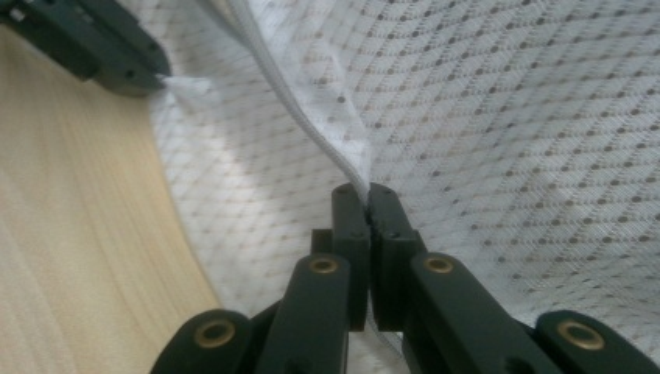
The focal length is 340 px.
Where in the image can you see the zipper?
(312,128)

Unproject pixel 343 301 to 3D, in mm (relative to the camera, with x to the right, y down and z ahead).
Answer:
(2, 20, 60)

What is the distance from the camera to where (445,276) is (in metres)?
0.066

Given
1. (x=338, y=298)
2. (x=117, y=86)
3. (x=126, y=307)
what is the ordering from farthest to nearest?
(x=117, y=86) → (x=126, y=307) → (x=338, y=298)

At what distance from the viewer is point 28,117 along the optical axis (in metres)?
0.133

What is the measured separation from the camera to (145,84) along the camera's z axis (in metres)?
0.141

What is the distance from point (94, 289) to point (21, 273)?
0.025 m

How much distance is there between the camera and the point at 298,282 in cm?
6.5

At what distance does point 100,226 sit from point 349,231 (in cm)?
9.9

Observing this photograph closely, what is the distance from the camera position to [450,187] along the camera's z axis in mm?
134

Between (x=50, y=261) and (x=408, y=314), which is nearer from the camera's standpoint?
(x=408, y=314)

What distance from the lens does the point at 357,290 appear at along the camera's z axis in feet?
0.259

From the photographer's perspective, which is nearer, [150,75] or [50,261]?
[50,261]

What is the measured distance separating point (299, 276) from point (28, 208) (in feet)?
0.387

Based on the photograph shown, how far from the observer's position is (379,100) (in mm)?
135

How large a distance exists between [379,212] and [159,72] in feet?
0.378

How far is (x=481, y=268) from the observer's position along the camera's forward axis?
13.2 cm

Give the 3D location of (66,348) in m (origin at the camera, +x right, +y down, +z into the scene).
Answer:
(-0.087, 0.053, 0.110)
